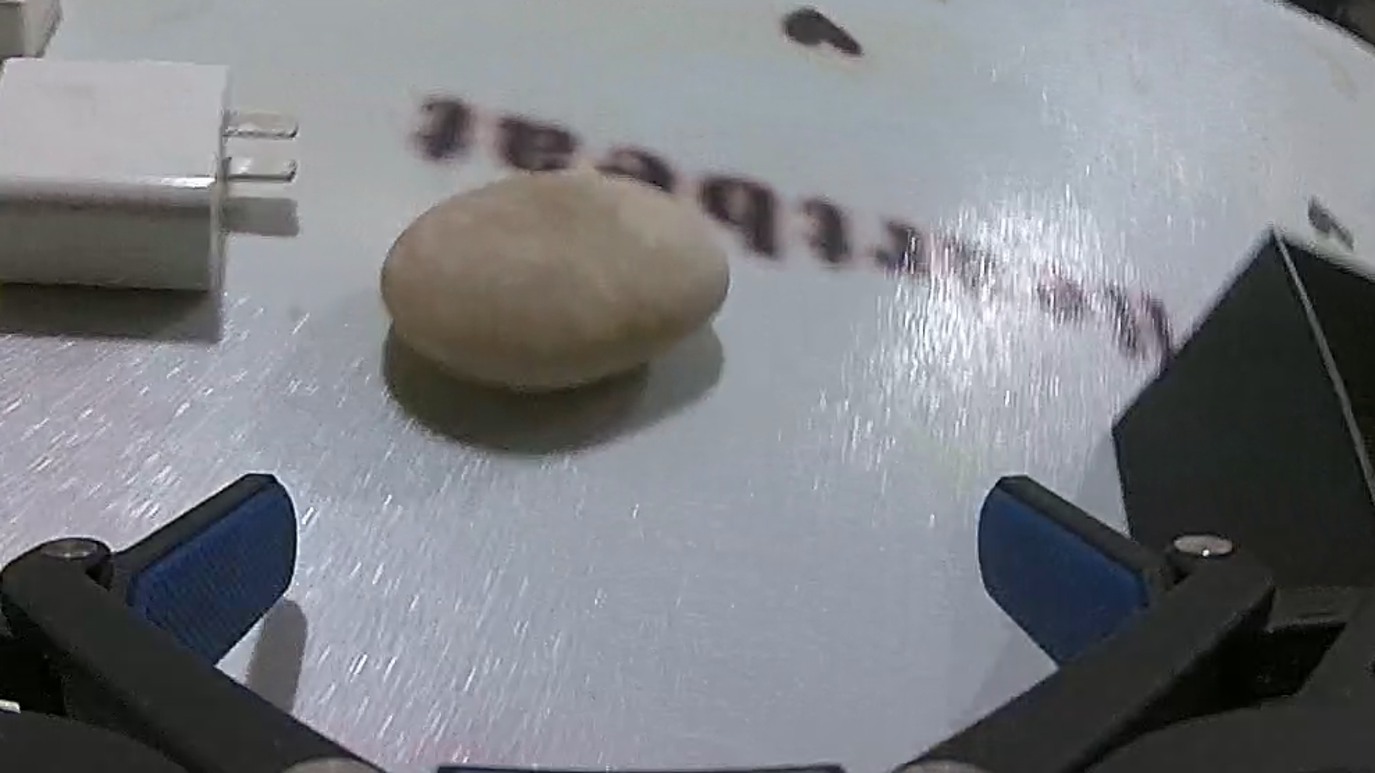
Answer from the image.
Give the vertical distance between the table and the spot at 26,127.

2.8 centimeters

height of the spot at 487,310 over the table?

2.3 centimeters

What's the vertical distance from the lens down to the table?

15.7 centimeters

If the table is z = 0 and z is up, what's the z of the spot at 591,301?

2.5 centimeters

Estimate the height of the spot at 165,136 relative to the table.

2.7 centimeters

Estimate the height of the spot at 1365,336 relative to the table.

5.2 centimeters

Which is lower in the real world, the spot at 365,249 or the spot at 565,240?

The spot at 365,249

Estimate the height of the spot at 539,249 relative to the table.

2.9 centimeters

